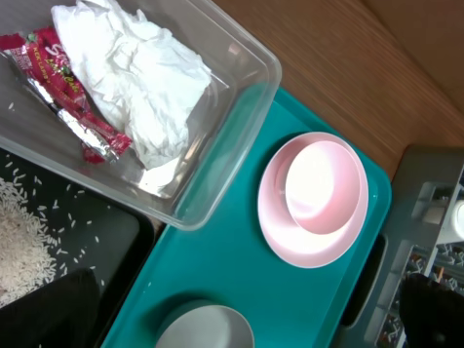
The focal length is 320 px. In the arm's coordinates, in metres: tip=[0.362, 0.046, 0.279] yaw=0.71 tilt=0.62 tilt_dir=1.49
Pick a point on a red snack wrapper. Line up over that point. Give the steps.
Red snack wrapper: at (33, 50)
Where the gripper would land: (142, 200)
Offset right in the image: about -0.087 m
Offset up in the image: about 0.132 m
Image right, in the arm's axes = (cos(yaw), sin(yaw)) = (cos(0.71), sin(0.71)) = (0.758, 0.652)
Image up, in the arm's axes = (-sin(yaw), cos(yaw)) = (-0.652, 0.758)
Move = offset right * image right + offset up * image up = -0.087 * (0.758, 0.652) + 0.132 * (-0.652, 0.758) = (-0.152, 0.043) m
Goal = tip + move = (0.362, 0.046) + (-0.152, 0.043) = (0.210, 0.089) m
Length of the move = sqrt((-0.152)^2 + 0.043^2) = 0.158 m
Lined up before moving (within 0.02 m)? 0.158 >= 0.02, so no
